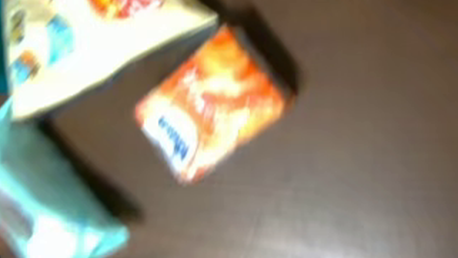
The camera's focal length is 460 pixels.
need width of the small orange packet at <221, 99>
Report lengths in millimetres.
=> 51 millimetres.
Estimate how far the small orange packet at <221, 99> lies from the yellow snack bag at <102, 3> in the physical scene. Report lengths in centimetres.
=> 7.9 centimetres.
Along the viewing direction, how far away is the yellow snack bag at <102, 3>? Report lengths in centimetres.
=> 23.8 centimetres.
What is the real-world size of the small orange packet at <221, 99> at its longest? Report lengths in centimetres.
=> 7.3 centimetres.
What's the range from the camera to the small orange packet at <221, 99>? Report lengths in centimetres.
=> 23.5 centimetres.
